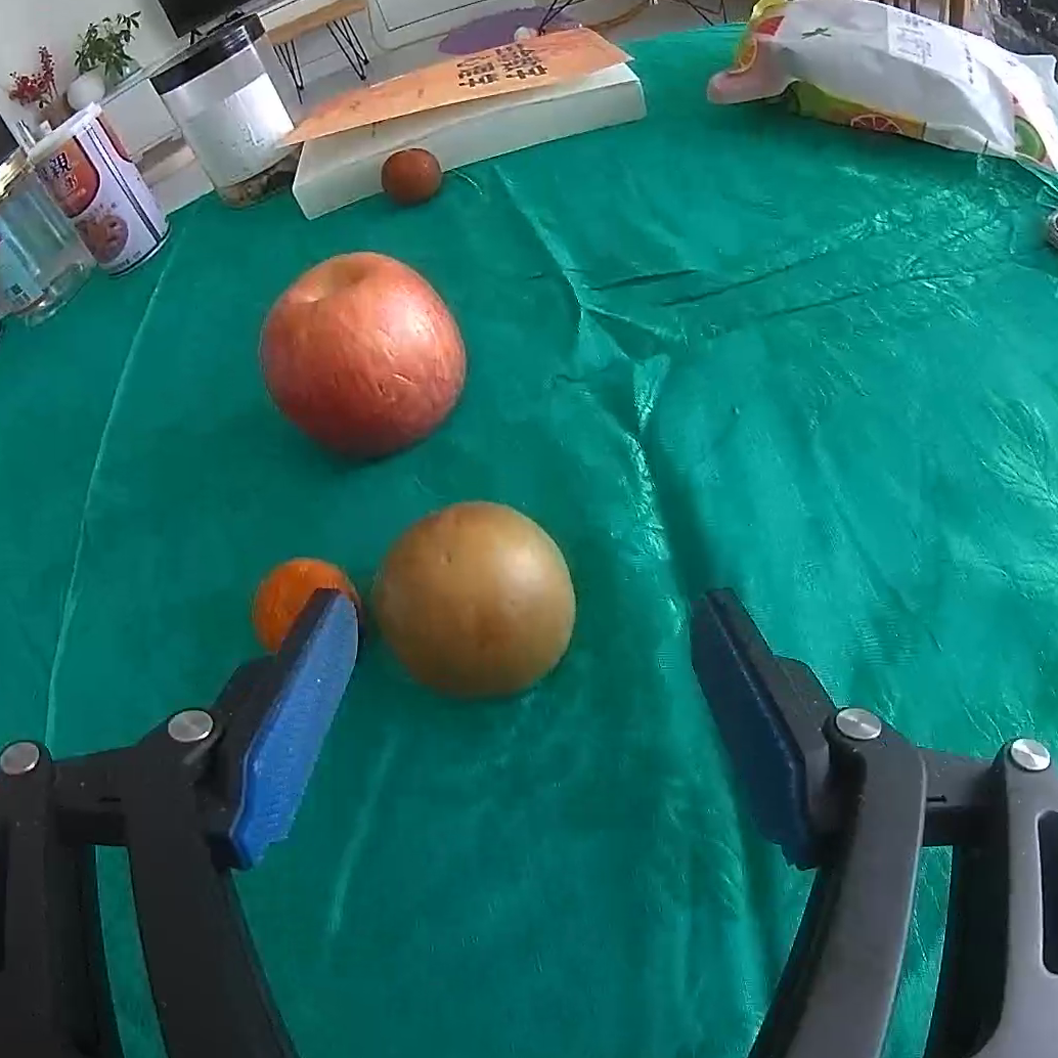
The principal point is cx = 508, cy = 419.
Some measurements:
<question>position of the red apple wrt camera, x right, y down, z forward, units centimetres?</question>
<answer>(-4.5, -2.0, 17.9)</answer>
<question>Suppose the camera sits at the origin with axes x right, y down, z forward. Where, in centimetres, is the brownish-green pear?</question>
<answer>(-0.9, 3.5, 13.1)</answer>
